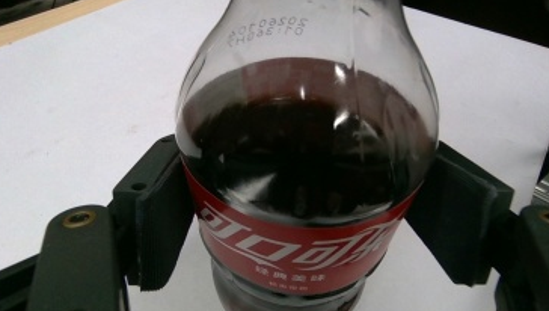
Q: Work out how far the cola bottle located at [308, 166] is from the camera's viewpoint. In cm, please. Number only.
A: 6.7
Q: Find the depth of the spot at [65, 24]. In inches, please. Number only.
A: 15.3
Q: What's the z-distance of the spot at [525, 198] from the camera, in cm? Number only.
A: 24.5
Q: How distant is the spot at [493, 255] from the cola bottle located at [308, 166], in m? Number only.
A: 0.051
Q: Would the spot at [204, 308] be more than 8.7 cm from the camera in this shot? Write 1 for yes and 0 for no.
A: 1
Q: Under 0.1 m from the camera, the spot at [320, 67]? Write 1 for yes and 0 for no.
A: 1
